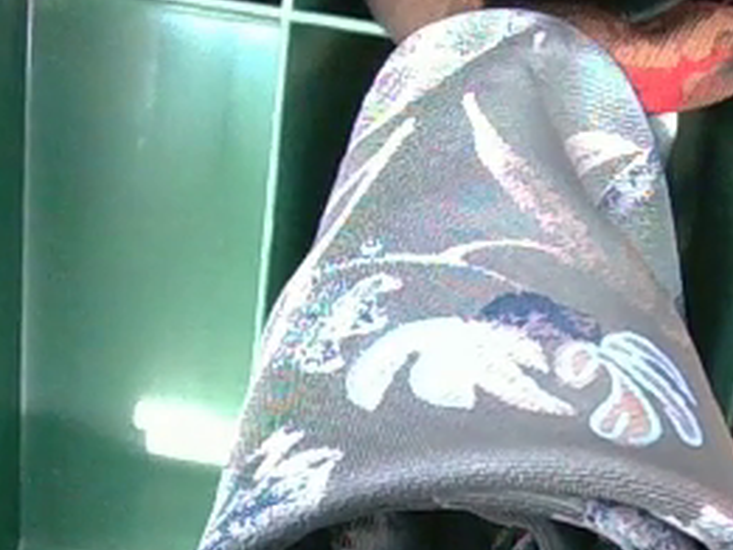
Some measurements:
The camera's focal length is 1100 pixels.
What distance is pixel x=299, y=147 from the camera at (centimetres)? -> 13.7 cm
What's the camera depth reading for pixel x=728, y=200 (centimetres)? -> 14.2 cm
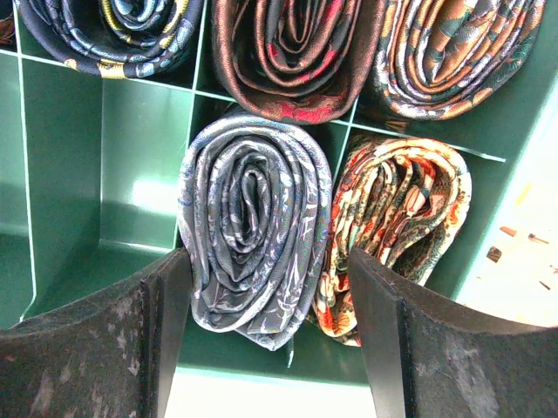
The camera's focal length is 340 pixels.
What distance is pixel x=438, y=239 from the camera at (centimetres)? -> 14.1 cm
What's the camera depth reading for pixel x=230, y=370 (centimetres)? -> 15.3 cm
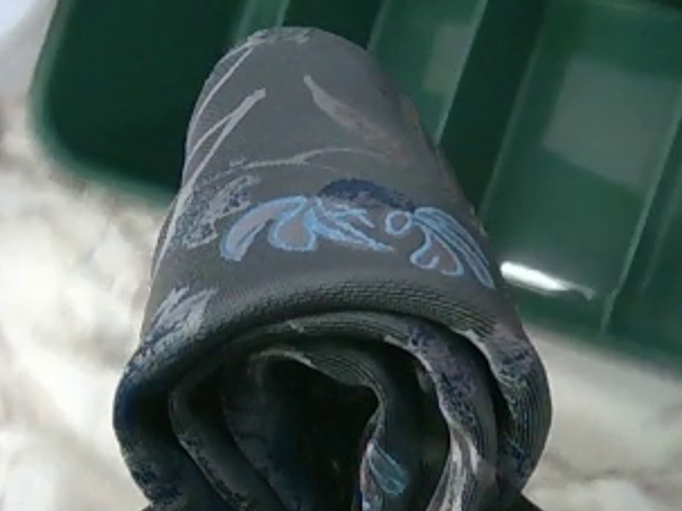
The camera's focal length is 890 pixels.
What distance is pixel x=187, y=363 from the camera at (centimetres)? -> 8.0 cm
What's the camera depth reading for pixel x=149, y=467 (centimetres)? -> 8.2 cm
